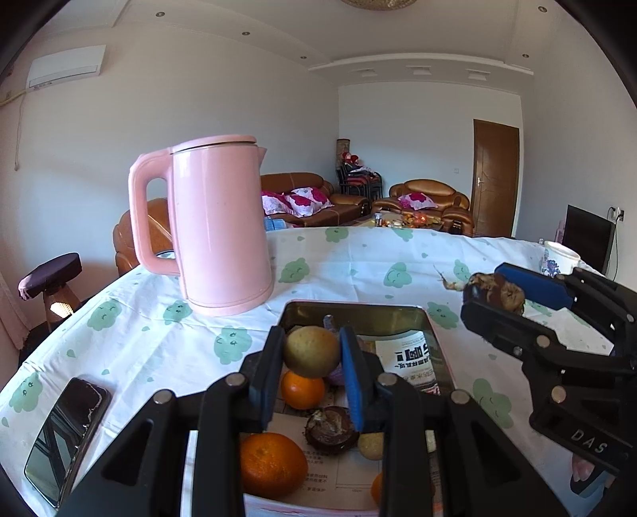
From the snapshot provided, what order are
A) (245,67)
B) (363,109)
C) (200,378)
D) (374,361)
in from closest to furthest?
(374,361) < (200,378) < (245,67) < (363,109)

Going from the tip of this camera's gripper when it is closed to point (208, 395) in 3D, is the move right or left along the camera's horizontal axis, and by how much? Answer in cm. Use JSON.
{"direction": "left", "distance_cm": 3.3}

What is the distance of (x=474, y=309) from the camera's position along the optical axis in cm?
9.9

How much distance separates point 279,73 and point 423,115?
8.220 ft

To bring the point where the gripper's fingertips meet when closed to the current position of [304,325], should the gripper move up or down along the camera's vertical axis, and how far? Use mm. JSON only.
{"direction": "down", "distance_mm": 25}

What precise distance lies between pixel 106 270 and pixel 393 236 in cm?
234.1

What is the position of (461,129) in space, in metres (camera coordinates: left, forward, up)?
(-2.538, 3.028, 2.425)

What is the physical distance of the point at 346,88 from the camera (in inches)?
148.08

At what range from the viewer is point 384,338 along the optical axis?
0.841 ft

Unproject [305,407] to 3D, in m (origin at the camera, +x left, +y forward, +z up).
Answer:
(0.005, 0.164, -0.102)

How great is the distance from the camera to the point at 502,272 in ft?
0.39

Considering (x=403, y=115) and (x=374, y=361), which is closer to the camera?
(x=374, y=361)

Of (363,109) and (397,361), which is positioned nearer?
(397,361)

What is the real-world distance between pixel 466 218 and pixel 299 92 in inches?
124.36

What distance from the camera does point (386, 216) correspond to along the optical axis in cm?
229.0

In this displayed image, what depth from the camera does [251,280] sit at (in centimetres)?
31.7

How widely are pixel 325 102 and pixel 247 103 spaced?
6.159 ft

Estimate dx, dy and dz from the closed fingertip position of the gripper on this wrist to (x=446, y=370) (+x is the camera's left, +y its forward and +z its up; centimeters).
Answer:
(-10.6, 2.8, -4.3)

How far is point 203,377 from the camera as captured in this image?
20.4cm

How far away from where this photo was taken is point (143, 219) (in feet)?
0.81

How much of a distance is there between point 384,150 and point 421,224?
2.66 metres

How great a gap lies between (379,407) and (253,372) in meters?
0.05

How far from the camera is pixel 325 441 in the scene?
0.13m

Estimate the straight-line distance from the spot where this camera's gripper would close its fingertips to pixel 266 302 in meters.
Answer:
0.22

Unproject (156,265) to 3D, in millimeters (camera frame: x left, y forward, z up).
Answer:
(205, 276, 9)

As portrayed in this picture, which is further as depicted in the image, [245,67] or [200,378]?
[245,67]

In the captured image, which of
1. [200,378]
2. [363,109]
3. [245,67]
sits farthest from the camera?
[363,109]
